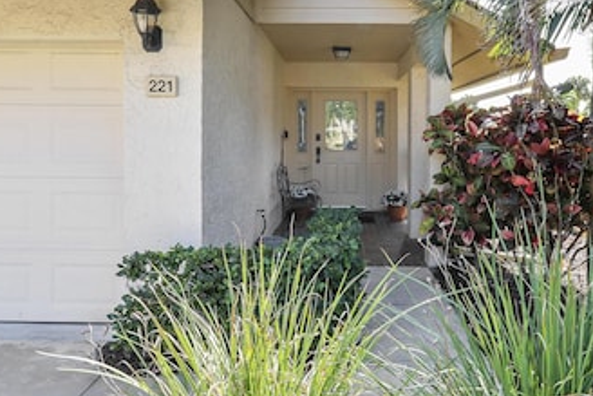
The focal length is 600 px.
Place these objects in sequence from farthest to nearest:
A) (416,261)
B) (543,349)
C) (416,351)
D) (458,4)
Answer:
(416,261), (458,4), (416,351), (543,349)

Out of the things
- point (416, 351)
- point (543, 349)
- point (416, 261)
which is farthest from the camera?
point (416, 261)

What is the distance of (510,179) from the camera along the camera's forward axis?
5.42 m

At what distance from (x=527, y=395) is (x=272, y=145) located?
8378mm

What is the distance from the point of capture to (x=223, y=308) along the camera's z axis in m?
4.38

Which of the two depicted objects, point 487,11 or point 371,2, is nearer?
point 487,11

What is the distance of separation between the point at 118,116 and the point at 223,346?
11.2 ft

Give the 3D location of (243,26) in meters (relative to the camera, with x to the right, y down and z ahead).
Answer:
(-0.60, -1.95, 6.61)

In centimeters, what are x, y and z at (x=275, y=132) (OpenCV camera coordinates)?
(-36, -118, 1059)

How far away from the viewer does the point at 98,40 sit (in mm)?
5007

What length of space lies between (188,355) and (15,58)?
4.06 m

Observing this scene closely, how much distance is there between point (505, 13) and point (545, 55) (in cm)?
54

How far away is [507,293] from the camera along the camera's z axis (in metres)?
2.08

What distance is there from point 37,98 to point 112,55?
775mm

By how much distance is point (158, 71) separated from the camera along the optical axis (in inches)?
191

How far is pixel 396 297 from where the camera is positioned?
19.8 ft

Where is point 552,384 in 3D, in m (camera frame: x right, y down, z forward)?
(0.80, 0.58, 1.89)

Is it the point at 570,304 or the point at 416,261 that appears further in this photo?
the point at 416,261

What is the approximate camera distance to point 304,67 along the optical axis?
11.8m

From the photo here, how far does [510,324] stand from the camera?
79.2 inches

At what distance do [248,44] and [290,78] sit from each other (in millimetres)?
4899

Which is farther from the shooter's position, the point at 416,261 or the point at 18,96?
the point at 416,261

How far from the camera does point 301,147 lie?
12.6m
